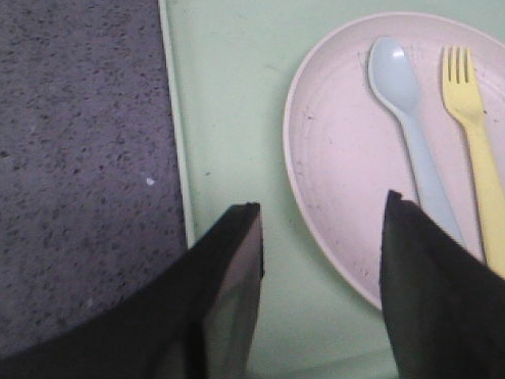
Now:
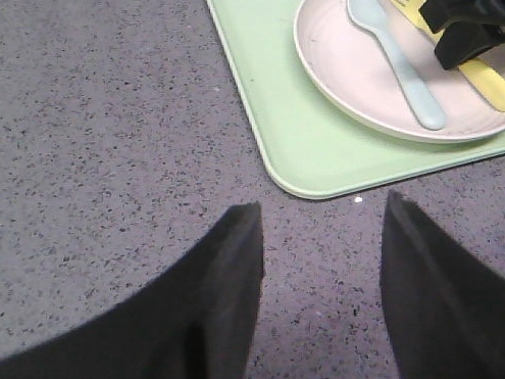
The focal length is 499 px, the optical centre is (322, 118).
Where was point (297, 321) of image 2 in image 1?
out of view
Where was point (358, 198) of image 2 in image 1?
out of view
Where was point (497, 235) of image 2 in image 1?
out of view
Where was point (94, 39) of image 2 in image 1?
out of view
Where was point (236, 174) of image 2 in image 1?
hidden
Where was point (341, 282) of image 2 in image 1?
out of view
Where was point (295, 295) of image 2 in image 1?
out of view
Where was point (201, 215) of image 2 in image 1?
out of view
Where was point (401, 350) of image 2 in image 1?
on the gripper
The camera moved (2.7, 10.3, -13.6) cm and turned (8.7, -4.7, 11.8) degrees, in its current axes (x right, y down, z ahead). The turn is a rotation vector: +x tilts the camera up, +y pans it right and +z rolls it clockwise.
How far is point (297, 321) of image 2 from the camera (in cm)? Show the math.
In image 1: out of view, so can't triangulate
Estimated depth ~ 27.4 cm
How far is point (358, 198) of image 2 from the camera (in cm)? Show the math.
In image 1: out of view, so can't triangulate
Estimated depth ~ 32.9 cm
